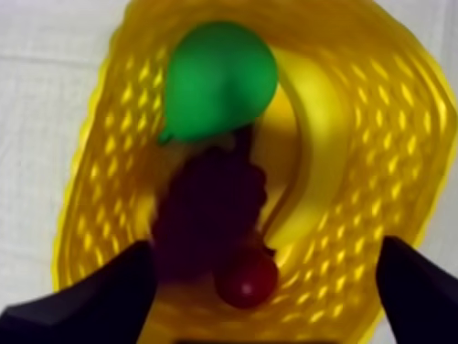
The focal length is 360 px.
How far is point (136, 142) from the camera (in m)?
0.17
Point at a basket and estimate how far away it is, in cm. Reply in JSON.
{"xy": [402, 137], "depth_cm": 19.6}
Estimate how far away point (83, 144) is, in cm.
13.7
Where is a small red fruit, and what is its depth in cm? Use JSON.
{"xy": [249, 280], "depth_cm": 21.9}
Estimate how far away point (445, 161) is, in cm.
17.5
